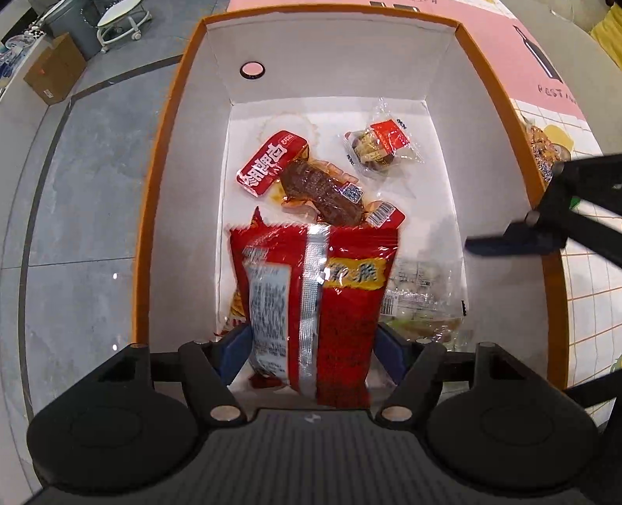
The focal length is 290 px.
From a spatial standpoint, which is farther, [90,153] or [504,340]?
[90,153]

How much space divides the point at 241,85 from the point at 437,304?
0.262 m

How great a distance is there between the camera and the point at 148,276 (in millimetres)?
119

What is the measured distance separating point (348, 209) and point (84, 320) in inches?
30.70

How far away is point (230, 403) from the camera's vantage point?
0.064 metres

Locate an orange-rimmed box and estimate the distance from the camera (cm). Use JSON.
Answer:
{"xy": [173, 127], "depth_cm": 14.3}

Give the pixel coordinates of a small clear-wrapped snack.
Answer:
[379, 144]

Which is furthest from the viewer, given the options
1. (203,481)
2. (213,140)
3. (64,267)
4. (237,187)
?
(64,267)

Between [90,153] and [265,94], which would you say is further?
[90,153]

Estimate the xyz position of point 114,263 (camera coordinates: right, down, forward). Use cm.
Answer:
(-51.5, 2.6, 64.2)

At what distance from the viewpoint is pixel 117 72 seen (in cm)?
83.3

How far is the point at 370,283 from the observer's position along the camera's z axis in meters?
0.131

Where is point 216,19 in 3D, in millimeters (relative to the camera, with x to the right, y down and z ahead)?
(-72, -180, 163)

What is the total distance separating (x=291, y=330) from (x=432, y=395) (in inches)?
3.22

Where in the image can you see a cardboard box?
(52, 68)

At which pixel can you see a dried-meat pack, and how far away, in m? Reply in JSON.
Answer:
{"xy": [311, 181], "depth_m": 0.227}

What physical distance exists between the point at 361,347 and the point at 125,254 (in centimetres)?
72.2

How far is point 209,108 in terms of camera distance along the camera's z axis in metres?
0.203

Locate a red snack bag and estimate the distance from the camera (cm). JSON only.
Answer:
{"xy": [314, 295], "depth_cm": 13.3}

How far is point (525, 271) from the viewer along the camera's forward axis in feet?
0.468

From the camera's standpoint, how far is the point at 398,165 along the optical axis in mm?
248

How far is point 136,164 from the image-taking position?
71.3 centimetres
